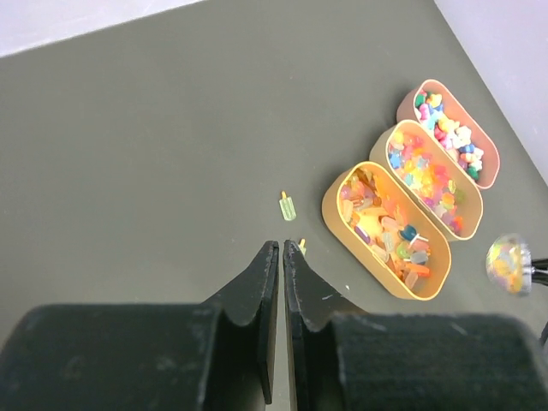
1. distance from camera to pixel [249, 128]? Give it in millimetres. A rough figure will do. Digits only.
406
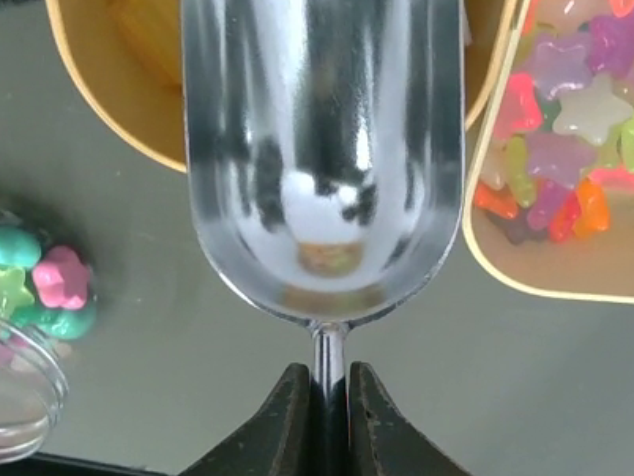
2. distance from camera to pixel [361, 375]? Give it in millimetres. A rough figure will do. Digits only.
126
